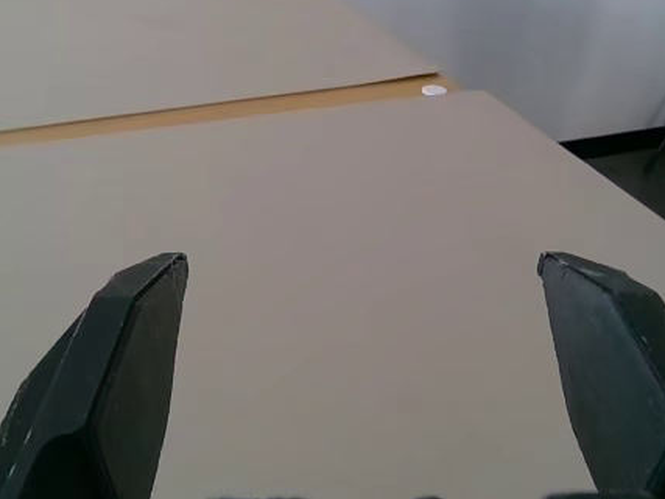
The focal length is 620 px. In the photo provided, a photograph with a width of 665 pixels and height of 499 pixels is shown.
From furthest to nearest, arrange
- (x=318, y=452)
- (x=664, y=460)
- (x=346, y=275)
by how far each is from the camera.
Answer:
1. (x=346, y=275)
2. (x=318, y=452)
3. (x=664, y=460)

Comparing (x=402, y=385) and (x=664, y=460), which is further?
(x=402, y=385)

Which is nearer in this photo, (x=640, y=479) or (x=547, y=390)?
(x=640, y=479)

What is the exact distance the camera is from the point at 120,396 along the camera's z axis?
0.087 metres

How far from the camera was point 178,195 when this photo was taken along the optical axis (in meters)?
0.397

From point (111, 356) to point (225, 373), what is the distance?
191 mm

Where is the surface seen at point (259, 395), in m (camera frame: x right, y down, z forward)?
(-0.032, 0.063, 0.263)

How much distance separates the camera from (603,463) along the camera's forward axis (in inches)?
3.78

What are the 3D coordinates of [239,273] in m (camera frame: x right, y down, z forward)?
(-0.051, 0.013, 0.333)

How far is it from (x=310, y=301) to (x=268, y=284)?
0.086 feet

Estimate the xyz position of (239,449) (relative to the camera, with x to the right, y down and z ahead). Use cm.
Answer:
(-3.7, 7.9, 24.1)

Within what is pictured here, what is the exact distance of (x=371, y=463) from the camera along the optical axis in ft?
0.780

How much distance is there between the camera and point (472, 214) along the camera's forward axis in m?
0.387

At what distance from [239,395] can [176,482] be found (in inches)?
1.83

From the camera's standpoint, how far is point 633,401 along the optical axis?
3.46 inches

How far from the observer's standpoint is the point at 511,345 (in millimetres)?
294

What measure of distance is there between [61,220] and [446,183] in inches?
9.87

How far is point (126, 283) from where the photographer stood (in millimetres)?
105

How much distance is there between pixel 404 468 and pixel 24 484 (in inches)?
7.39

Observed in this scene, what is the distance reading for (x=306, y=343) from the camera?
0.953 ft

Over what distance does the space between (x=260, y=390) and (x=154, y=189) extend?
190 millimetres

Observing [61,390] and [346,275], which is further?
[346,275]

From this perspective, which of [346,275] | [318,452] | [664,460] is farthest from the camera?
[346,275]
